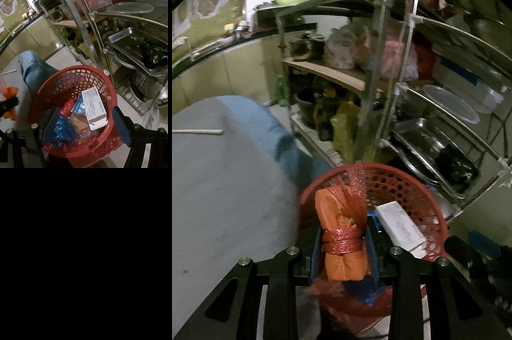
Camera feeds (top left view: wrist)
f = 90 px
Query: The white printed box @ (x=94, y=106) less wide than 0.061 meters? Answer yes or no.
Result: Yes
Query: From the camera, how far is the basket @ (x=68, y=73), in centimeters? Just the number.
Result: 28.9
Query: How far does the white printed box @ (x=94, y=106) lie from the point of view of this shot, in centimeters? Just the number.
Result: 21.9
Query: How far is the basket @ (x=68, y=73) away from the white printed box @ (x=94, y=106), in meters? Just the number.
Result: 0.133
